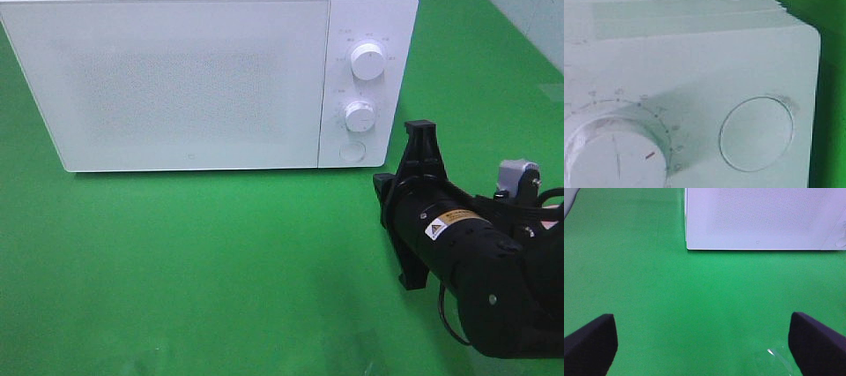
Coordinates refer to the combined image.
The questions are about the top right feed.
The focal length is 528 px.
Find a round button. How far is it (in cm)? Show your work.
Position in the image: (756, 132)
Edge pixels: (727, 163), (785, 104)
Size in pixels = √((785 − 727)² + (163 − 104)²) = 83 px
Actual size ≈ 3.6 cm
Depth = focal length × actual size / size in pixels = 528 × 3.6 / 83 = 22.9 cm
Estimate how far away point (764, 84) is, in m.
0.223
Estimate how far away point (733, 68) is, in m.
0.215
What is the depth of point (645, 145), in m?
0.197
